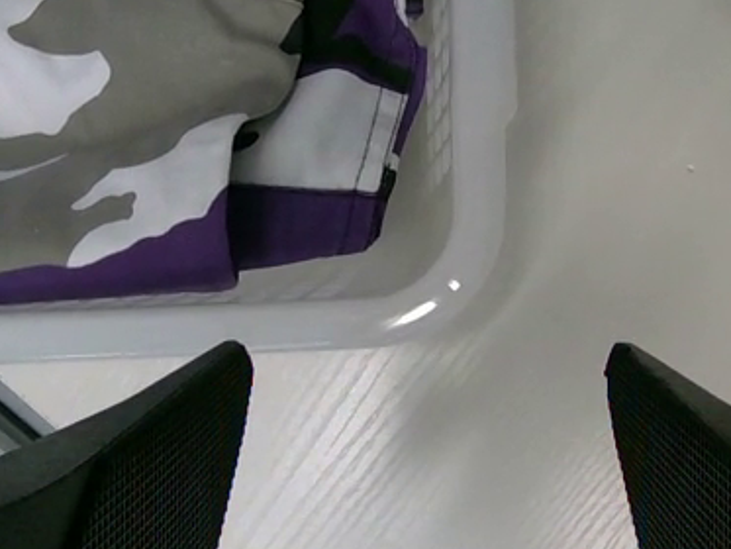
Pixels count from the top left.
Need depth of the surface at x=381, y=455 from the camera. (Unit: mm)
Approximately 308 mm.
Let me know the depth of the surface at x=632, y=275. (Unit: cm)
About 30 cm from the camera.
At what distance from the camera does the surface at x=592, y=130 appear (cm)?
The surface at x=592, y=130 sits about 31 cm away.
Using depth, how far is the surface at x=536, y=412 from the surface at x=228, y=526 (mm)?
My estimate is 132 mm.
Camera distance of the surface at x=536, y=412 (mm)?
Approximately 299 mm.
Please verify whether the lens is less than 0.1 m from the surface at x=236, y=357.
no
